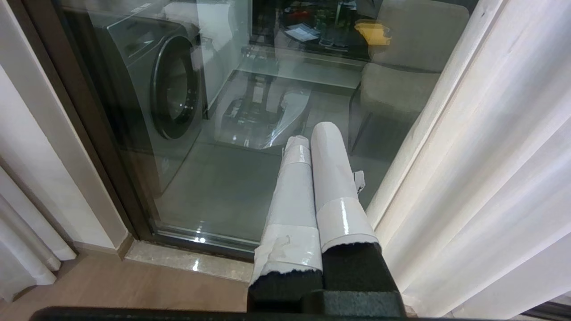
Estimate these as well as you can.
Q: depth check: the stone threshold at (187, 261) vs the spot at pixel (19, 222), which is farther
[A] the spot at pixel (19, 222)
[B] the stone threshold at (187, 261)
A: [B] the stone threshold at (187, 261)
Q: The spot at pixel (395, 271) and the spot at pixel (126, 192): which is further from the camera?
[A] the spot at pixel (395, 271)
[B] the spot at pixel (126, 192)
A: [B] the spot at pixel (126, 192)
Q: Not the pixel distance, the real one: how far is the spot at pixel (395, 271) from the spot at pixel (61, 114)?
[A] 6088 millimetres
[B] 1871 millimetres
[C] 3375 millimetres
[D] 1037 millimetres
A: [D] 1037 millimetres
Q: Which one is less deep in the scene, the spot at pixel (61, 114) or the spot at pixel (15, 306)?
[A] the spot at pixel (61, 114)
[B] the spot at pixel (15, 306)
A: [A] the spot at pixel (61, 114)
Q: what is distance of the spot at pixel (347, 89) to the camera
[A] 448 millimetres
[B] 320 millimetres
[C] 627 millimetres
[D] 878 millimetres
A: [C] 627 millimetres
